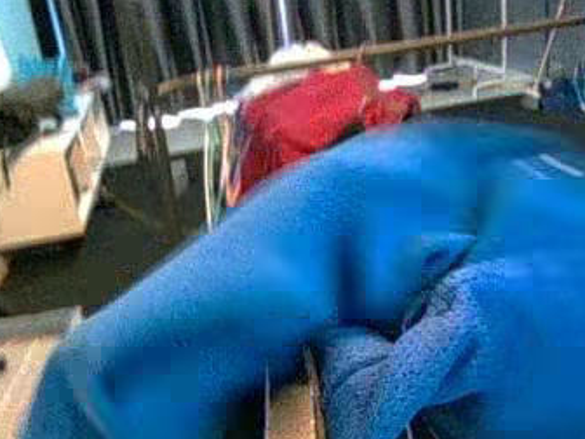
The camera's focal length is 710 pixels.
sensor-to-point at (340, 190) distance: 10.2 cm
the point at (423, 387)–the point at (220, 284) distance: 2.9 cm
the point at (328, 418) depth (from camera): 8.1 cm
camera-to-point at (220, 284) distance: 9.1 cm
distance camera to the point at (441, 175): 10.9 cm
